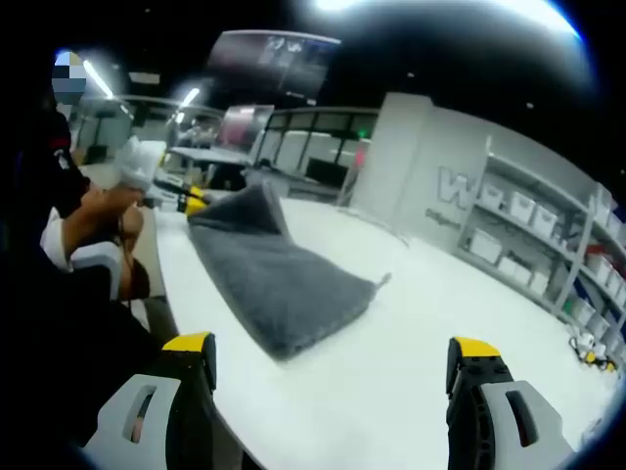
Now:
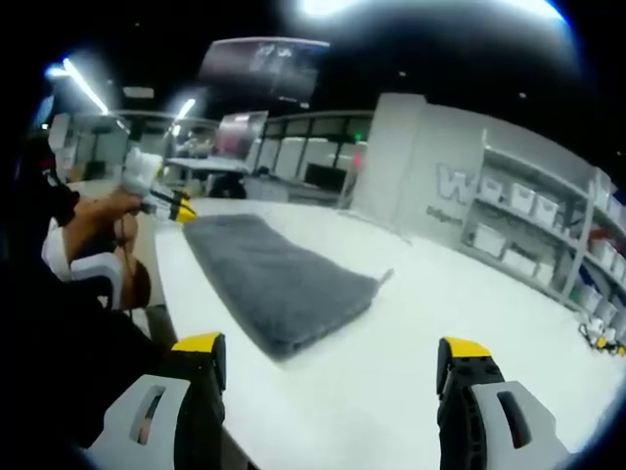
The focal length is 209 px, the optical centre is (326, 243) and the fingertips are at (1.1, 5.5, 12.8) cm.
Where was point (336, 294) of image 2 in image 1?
[335, 295]
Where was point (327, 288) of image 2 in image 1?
[328, 291]
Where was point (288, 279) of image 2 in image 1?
[289, 279]
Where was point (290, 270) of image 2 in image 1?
[291, 270]
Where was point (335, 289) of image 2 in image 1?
[334, 290]
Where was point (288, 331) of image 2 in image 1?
[289, 333]
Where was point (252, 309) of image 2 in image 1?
[254, 309]
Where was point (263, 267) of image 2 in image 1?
[265, 266]
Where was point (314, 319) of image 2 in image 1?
[314, 321]
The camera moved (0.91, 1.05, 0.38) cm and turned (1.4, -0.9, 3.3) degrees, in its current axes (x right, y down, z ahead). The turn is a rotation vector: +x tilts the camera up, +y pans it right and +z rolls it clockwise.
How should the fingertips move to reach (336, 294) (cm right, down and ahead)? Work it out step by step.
Match in image 1: (335, 295)
Lens distortion: small
Corrected for the turn = (335, 295) rotated by (-1.4, 0.9, -3.3) degrees = (342, 300)
Parallax in x = 342 - 336 = 6 px, too small to triangulate
Depth by eye ≈ 24.0 cm
Right of the camera = (x - centre x) · depth / focal length = (336 - 326) · 24.0 / 209 = 1.1 cm
Down from the camera = (y - centre y) · depth / focal length = (294 - 243) · 24.0 / 209 = 5.9 cm
From the fingertips = (right, down, depth) - fingertips = (1.1, 5.9, 24.0) - (1.1, 5.5, 12.8) = (0.0, 0.4, 11.2) cm
Between the fingers? no
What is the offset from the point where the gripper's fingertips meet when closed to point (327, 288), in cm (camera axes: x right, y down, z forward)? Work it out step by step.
Match in image 1: (328, 291)
Lens distortion: small
Corrected for the turn = (328, 291) rotated by (-1.4, 0.9, -3.3) degrees = (334, 296)
Parallax in y = 296 - 288 = 8 px, too small to triangulate
Depth by eye ≈ 24.5 cm
Right of the camera = (x - centre x) · depth / focal length = (327 - 326) · 24.5 / 209 = 0.1 cm
Down from the camera = (y - centre y) · depth / focal length = (288 - 243) · 24.5 / 209 = 5.3 cm
From the fingertips = (right, down, depth) - fingertips = (0.1, 5.3, 24.5) - (1.1, 5.5, 12.8) = (-1.0, -0.2, 11.7) cm
Between the fingers? no
